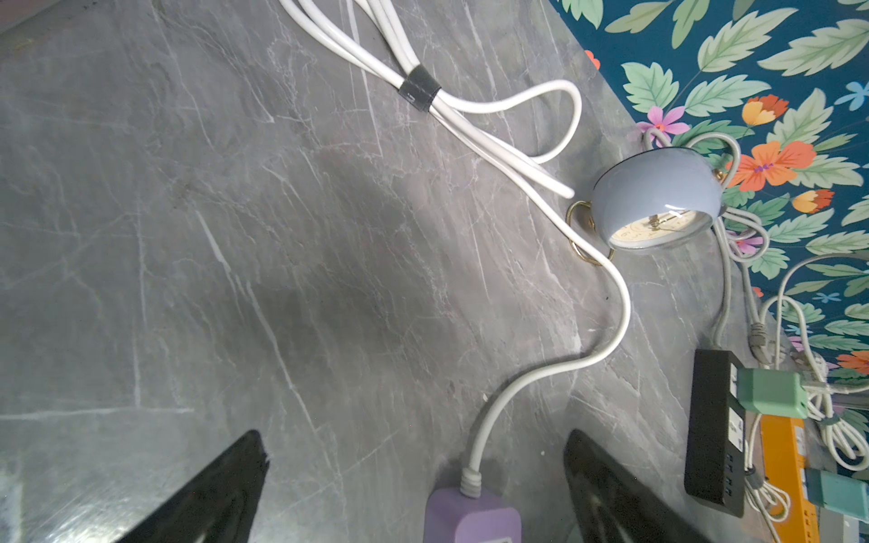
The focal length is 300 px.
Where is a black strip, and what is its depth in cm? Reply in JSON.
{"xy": [421, 87], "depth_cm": 21.8}
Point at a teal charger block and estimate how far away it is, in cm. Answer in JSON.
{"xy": [771, 392], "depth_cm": 32.0}
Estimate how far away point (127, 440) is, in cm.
13.0
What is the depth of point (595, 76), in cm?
37.3
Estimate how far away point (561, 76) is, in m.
0.34
